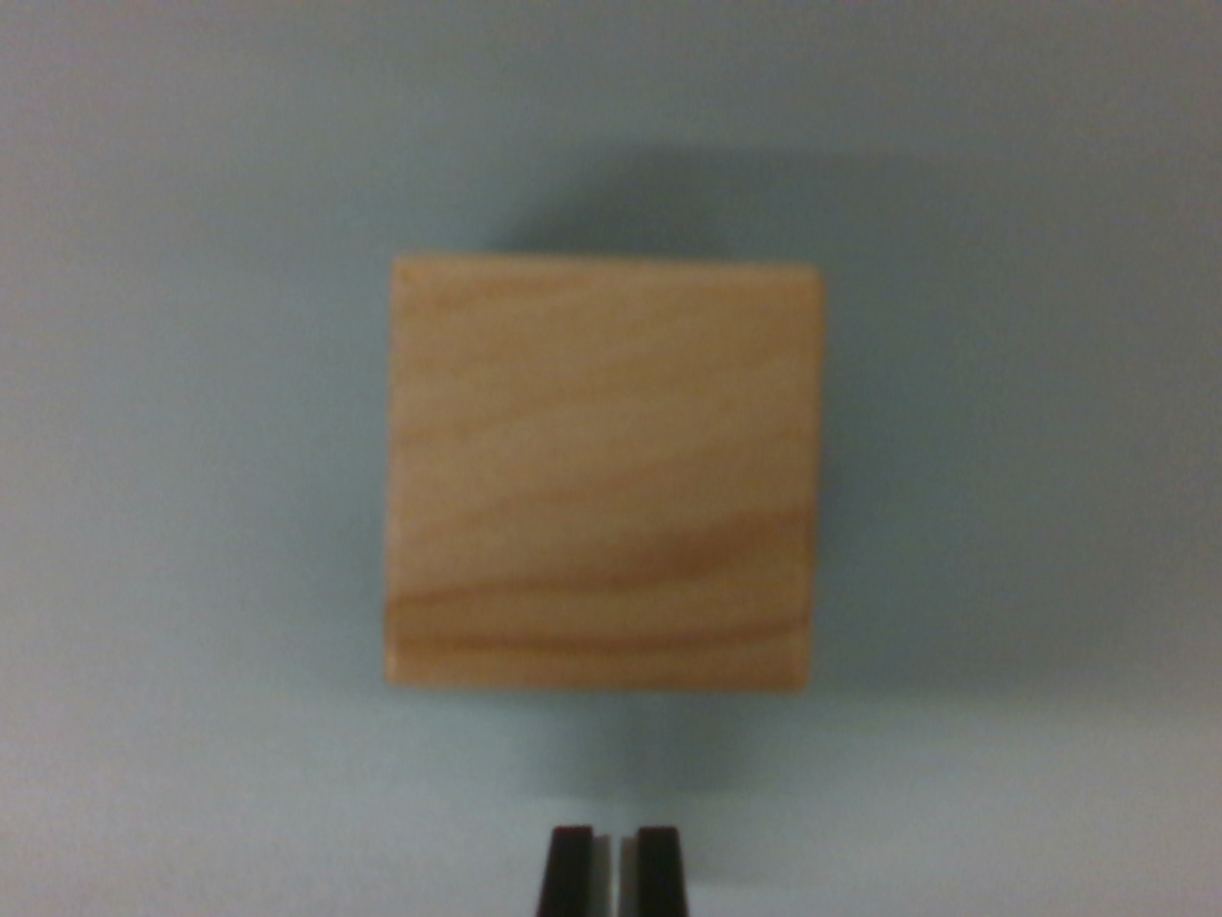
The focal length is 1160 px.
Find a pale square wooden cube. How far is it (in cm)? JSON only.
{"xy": [606, 474], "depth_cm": 12.1}
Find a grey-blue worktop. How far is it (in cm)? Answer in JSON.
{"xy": [172, 478], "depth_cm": 15.7}
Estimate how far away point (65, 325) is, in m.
0.155
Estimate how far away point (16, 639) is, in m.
0.158
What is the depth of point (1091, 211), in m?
0.159
